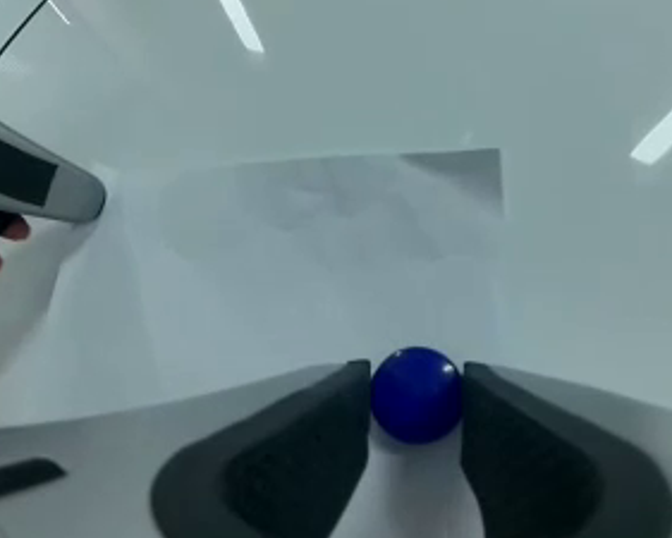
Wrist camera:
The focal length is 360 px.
Prompt: closest to cam between point x=302, y=123 and point x=147, y=77?
Response: point x=302, y=123

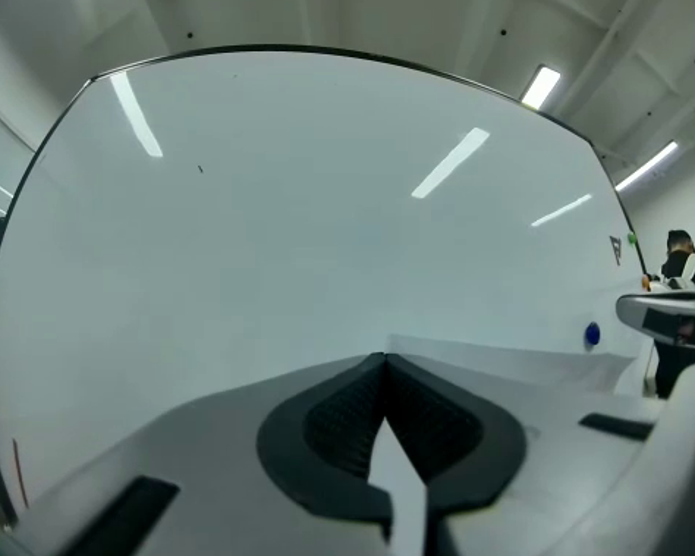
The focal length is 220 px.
Prompt: closest to cam between point x=506, y=82 and point x=560, y=192?
Response: point x=560, y=192

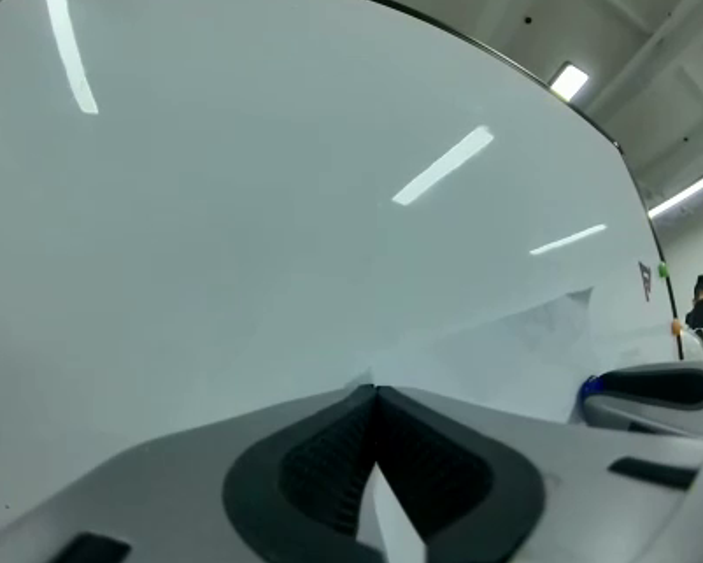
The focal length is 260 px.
Prompt: closest to cam between point x=409, y=241 and point x=561, y=272?
Response: point x=409, y=241

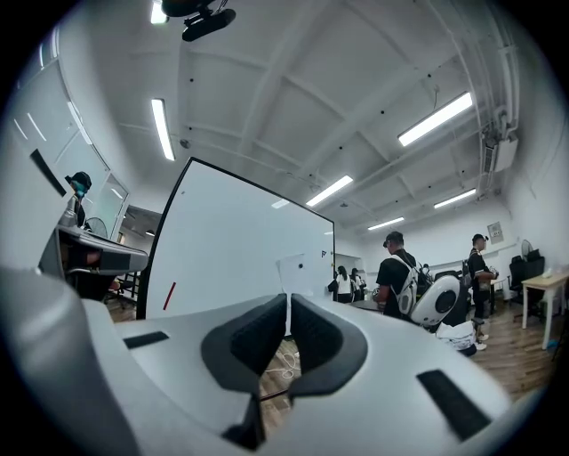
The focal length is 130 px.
Prompt: closest to cam between point x=390, y=130 and point x=274, y=158?
Response: point x=390, y=130

